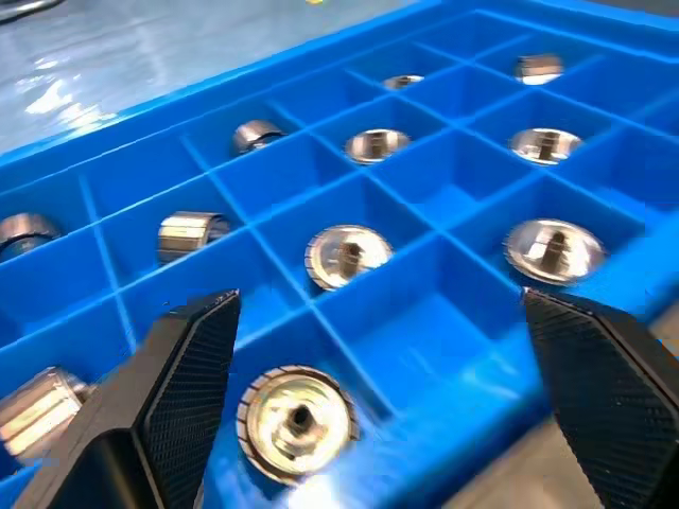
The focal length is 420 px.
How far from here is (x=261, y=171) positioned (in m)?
0.21

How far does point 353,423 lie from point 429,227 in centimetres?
7.8

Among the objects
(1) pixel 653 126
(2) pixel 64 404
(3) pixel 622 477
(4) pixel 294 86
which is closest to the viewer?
(3) pixel 622 477

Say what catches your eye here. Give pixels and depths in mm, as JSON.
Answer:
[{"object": "roller", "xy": [295, 421], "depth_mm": 133}]

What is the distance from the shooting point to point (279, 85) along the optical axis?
0.24 meters

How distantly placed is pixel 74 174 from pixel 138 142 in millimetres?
34

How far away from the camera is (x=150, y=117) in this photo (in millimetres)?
212

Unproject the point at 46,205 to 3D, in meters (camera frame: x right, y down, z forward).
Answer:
(-0.142, -0.025, 0.205)

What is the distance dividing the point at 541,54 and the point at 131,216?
23.9cm

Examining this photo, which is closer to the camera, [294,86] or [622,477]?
[622,477]

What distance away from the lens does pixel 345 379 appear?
0.474 ft

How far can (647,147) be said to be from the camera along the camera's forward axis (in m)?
0.18

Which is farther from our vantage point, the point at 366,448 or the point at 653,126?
the point at 653,126

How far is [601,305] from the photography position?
82 mm

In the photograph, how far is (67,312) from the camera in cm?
18.8

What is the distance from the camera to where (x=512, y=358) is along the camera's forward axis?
10.4 centimetres

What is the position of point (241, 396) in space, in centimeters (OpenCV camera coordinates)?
(-3.2, 4.9, 14.7)

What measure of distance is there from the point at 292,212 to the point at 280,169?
48mm
